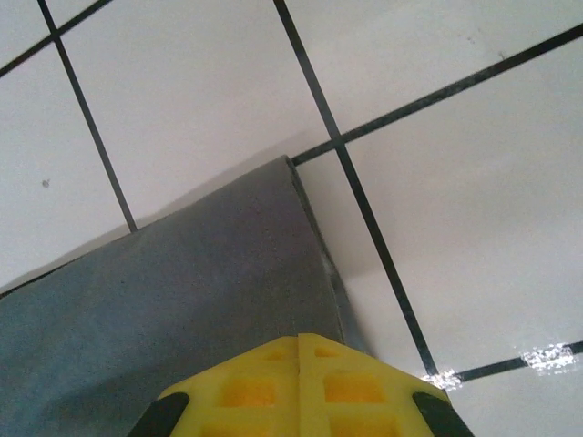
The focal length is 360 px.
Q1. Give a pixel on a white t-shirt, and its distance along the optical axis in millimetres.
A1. I don't see a white t-shirt.

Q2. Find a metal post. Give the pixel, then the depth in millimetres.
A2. I can't spot any metal post.

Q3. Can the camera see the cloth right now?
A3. yes

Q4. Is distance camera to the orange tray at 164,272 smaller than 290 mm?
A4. I can't answer that: there isn't an orange tray in the photo.

